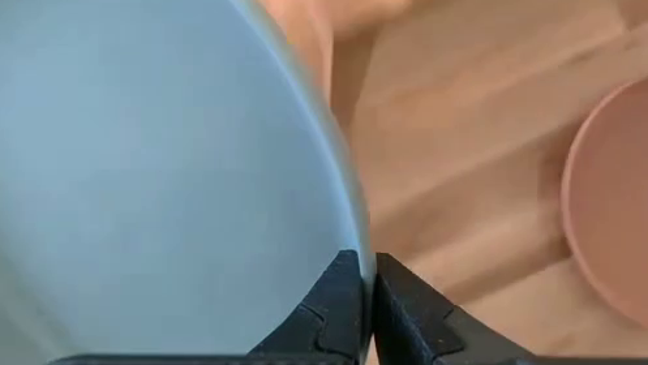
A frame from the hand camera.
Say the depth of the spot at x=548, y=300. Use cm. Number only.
29.7
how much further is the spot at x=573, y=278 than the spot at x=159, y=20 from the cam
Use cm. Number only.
19.2
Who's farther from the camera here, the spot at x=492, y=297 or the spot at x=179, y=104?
spot at x=492, y=297
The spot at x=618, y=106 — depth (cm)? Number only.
30.7
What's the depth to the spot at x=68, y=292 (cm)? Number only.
16.2
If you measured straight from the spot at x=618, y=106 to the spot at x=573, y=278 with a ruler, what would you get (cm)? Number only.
13.1
